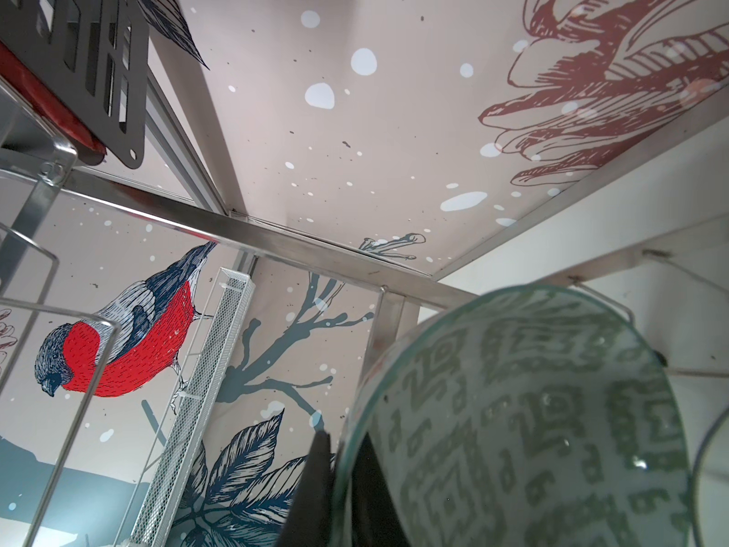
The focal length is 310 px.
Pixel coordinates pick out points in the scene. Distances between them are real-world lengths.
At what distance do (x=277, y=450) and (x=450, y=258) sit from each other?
0.45 m

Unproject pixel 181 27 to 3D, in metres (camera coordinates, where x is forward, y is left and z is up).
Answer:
(0.264, 0.168, 0.210)

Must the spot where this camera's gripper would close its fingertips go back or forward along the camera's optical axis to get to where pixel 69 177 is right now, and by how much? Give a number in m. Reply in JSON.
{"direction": "forward", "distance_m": 0.052}

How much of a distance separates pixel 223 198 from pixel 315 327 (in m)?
0.29

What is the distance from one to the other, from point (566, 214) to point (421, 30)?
183 millimetres

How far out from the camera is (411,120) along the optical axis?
29.9 centimetres

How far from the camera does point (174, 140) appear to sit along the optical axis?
33.4 cm

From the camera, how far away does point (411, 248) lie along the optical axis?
1.803 ft

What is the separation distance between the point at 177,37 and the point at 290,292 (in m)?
0.42

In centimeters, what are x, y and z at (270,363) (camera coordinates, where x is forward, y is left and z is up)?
(58.3, 18.3, -16.3)

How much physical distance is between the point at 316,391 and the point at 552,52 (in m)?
0.56

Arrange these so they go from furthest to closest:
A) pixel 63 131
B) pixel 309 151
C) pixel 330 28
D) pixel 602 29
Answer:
pixel 309 151
pixel 330 28
pixel 602 29
pixel 63 131

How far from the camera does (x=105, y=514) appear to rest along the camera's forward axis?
0.48 m

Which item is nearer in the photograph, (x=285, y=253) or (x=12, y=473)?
(x=285, y=253)

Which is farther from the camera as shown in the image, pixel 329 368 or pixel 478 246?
pixel 329 368

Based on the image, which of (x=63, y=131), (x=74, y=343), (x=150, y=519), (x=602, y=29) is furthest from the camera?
(x=74, y=343)

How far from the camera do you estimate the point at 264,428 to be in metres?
0.56

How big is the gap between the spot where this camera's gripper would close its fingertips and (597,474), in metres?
0.11

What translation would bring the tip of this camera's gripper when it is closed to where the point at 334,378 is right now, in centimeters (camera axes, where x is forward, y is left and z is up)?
(50.1, 5.3, -14.2)

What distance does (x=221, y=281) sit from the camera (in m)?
0.55

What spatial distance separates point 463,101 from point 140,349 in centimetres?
63.7

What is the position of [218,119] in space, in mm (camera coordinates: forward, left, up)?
(365, 182, 179)

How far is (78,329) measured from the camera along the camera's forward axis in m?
0.54

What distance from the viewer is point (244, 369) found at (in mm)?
572

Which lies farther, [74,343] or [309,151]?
[74,343]

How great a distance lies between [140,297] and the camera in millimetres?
565

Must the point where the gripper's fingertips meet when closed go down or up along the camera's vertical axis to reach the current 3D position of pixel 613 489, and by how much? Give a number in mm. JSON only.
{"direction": "down", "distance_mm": 30}
